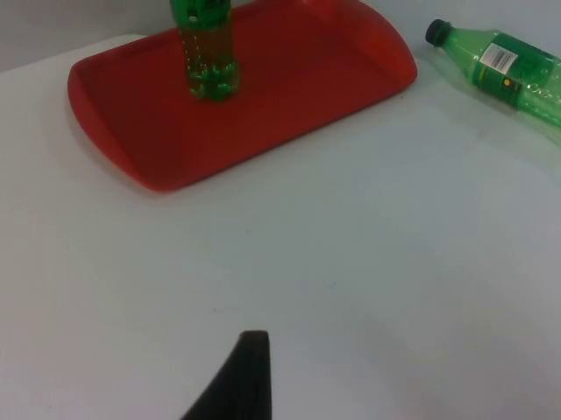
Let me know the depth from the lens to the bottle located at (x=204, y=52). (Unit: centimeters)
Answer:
I'd estimate 56.5 centimeters.
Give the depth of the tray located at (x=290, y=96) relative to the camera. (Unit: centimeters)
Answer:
Its depth is about 61.7 centimeters.
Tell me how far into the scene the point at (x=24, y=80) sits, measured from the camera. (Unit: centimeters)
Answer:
Roughly 65.2 centimeters.
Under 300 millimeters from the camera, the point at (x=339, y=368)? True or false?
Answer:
false
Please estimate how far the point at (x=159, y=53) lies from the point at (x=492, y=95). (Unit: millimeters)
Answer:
~402 millimeters
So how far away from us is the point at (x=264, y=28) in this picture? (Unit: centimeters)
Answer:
Depth: 71.2 centimeters.
